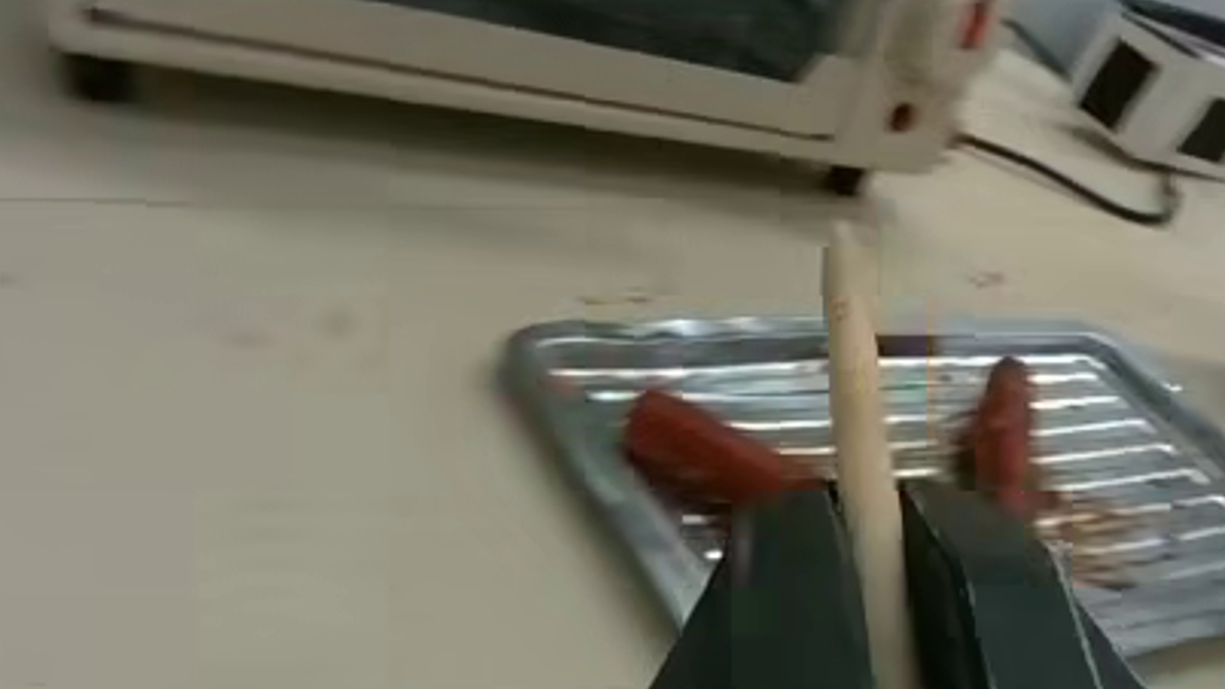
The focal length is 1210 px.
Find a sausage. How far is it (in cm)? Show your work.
Location: (681, 443)
Opposite edges: (693, 502), (733, 430)
Size in the image = √((733 - 693)² + (502 - 430)²) = 82 px
Real size ≈ 1.9 cm
Distance = focal length × real size / size in the image = 1210 × 1.9 / 82 = 28.0 cm
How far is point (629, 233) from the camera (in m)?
0.38
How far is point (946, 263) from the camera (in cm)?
48.5
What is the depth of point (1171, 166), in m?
0.78
